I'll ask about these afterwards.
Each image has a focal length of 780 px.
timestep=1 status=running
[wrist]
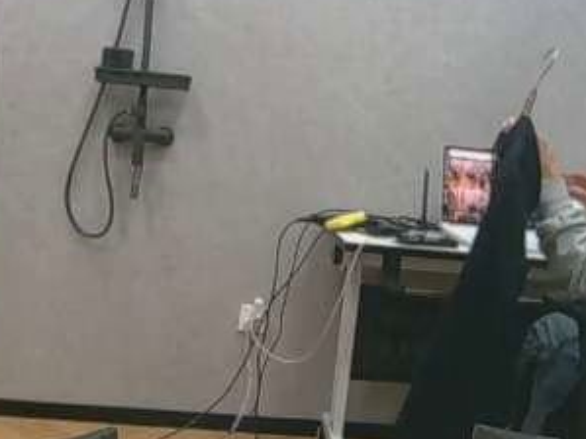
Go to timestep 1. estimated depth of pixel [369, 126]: 2.39 m.
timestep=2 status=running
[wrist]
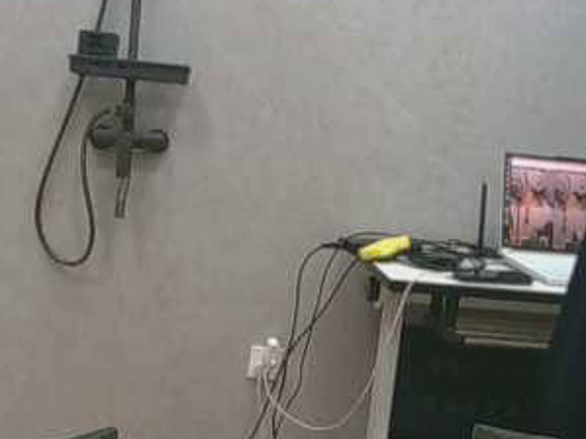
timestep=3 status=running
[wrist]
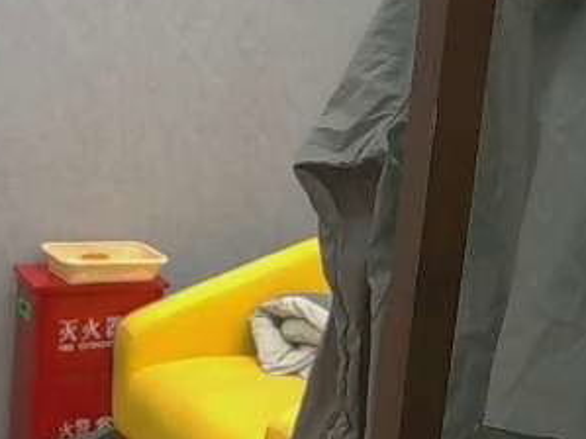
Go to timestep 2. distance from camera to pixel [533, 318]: 1.58 m.
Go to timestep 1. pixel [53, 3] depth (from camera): 2.25 m.
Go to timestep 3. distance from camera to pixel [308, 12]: 2.32 m.
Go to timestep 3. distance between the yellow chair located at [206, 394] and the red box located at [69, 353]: 0.40 m.
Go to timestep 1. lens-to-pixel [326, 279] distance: 2.43 m.
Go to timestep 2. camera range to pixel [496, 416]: 1.84 m.
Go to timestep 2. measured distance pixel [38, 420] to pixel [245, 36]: 1.11 m.
